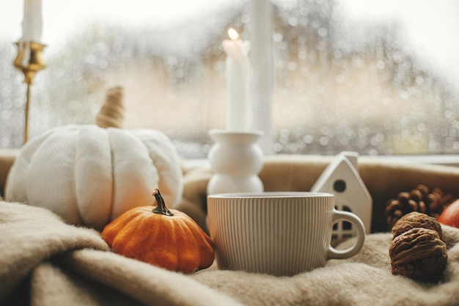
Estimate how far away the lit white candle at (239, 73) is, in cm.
83.9
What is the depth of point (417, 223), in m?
0.542
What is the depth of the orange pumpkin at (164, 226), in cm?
50.1
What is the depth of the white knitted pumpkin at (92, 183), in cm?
63.0
